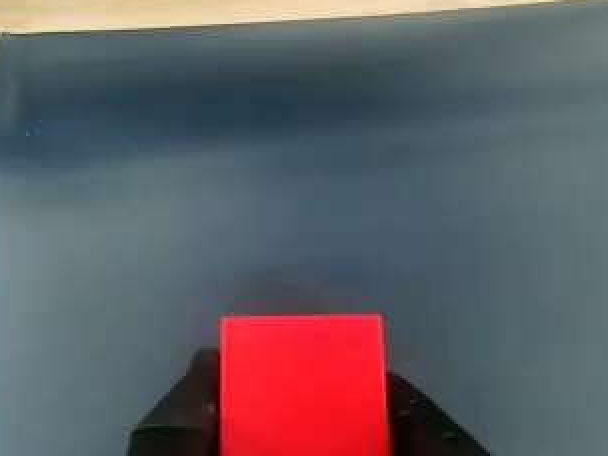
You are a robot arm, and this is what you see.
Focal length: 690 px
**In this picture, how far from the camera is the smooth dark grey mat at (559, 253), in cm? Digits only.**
19.6

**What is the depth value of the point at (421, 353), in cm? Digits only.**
18.7

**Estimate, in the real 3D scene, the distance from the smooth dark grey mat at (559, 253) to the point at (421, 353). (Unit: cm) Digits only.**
4.9

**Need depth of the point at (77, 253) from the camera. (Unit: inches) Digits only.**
7.6

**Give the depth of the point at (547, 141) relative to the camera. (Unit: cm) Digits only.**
20.7

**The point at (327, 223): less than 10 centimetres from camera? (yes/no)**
No.

